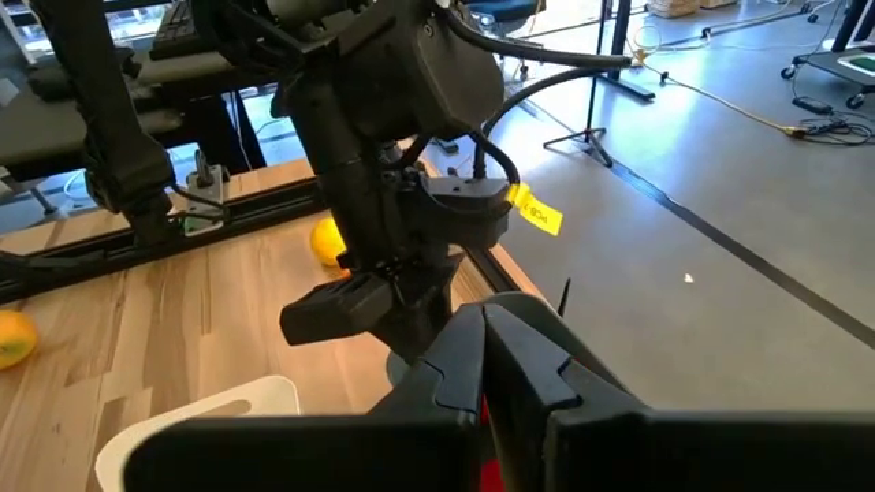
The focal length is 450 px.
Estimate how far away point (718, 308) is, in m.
1.582
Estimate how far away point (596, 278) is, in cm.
175.2
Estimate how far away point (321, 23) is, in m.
0.234
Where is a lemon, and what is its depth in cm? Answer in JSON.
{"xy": [17, 325], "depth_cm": 46.0}
